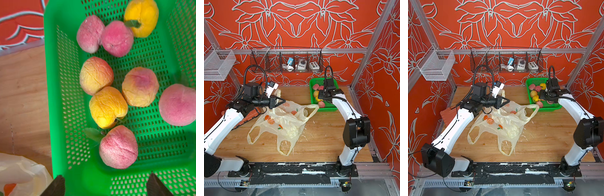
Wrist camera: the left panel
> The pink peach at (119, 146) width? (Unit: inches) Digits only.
2.5
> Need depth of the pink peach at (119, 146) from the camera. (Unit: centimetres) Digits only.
19.5
